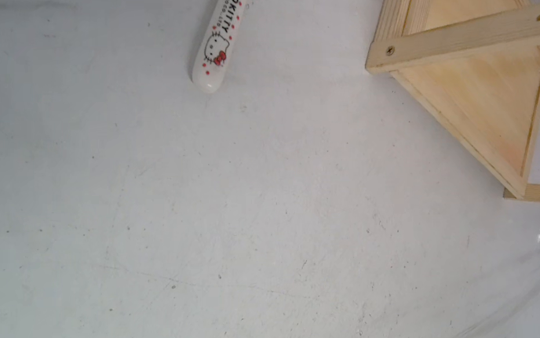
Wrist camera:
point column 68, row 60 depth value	0.18 m
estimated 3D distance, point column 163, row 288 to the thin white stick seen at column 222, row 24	0.13 m
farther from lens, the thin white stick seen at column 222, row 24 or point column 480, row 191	point column 480, row 191
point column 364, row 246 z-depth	0.31 m
